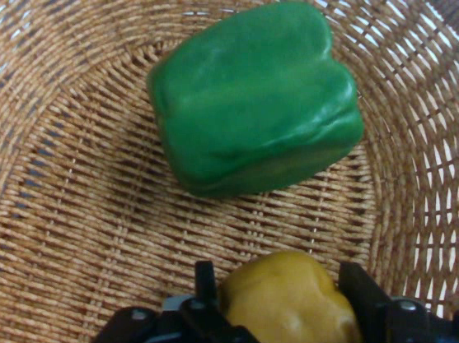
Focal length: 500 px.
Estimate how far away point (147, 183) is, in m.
0.25
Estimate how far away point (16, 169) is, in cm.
25.2
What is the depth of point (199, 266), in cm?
17.0
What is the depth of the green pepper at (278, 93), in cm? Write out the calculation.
Physical size ≈ 7.5 cm
Edges: (160, 133), (347, 71)
Size in the image = √((347 − 160)² + (133 − 71)²) = 197 px
Distance from the camera = focal length × physical size / size in the image = 500 × 7.5 / 197 = 19.0 cm
